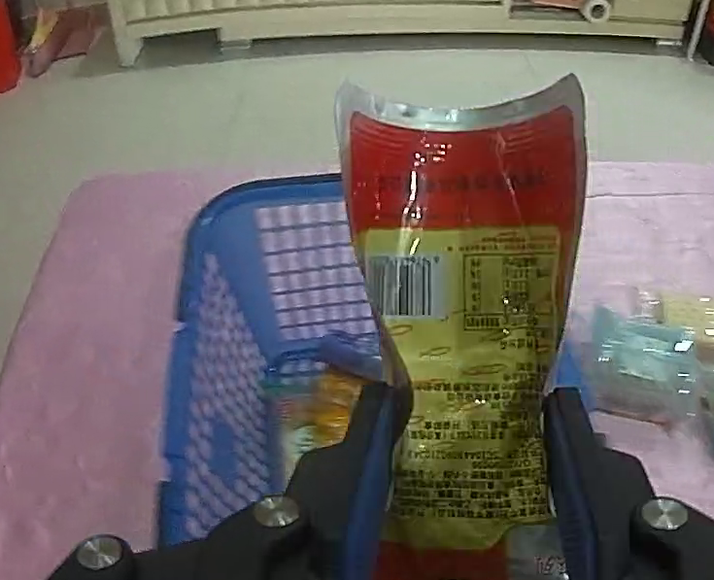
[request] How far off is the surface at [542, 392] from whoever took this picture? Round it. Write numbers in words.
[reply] Eleven centimetres.
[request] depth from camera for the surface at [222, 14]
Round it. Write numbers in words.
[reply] One hundred thirty-nine centimetres.
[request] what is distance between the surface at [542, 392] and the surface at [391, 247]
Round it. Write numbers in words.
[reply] Four centimetres.
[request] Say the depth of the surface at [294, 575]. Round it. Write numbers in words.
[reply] Seven centimetres.
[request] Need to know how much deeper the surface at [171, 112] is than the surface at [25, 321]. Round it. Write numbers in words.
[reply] Ninety-one centimetres.
